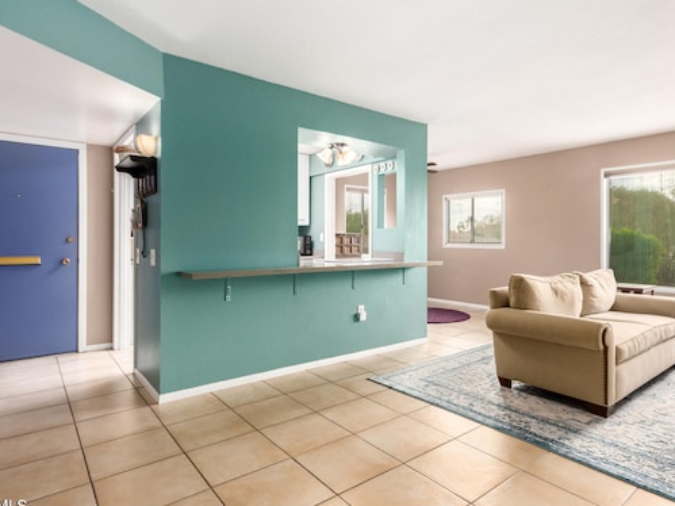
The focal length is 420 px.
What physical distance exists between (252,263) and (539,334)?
2300mm

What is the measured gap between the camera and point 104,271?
4.76m

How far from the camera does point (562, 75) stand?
3.30 meters

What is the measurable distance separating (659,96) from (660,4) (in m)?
1.83

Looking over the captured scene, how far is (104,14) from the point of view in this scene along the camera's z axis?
257cm

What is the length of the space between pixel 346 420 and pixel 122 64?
8.93 feet

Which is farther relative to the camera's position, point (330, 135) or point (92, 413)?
point (330, 135)

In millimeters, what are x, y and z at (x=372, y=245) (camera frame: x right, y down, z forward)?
(449, -95, 5251)

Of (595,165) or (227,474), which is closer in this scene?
(227,474)

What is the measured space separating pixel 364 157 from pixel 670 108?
10.7ft

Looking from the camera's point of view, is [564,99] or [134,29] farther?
[564,99]

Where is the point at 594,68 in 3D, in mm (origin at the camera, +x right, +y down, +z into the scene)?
(2012, -1444, 3147)

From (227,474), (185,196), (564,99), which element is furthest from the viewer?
(564,99)

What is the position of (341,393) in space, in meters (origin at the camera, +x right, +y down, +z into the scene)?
(0.04, 1.09, 3.34)

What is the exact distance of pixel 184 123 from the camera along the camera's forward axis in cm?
322

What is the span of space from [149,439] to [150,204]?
1750 mm

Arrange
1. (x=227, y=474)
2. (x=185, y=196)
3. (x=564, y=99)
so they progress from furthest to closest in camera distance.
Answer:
1. (x=564, y=99)
2. (x=185, y=196)
3. (x=227, y=474)

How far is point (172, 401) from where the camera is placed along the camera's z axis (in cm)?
323

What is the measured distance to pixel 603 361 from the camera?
274 cm

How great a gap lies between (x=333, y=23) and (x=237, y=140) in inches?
49.5

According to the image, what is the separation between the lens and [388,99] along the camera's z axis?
401 cm

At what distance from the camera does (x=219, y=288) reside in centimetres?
341

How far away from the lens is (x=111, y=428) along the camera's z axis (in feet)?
9.27
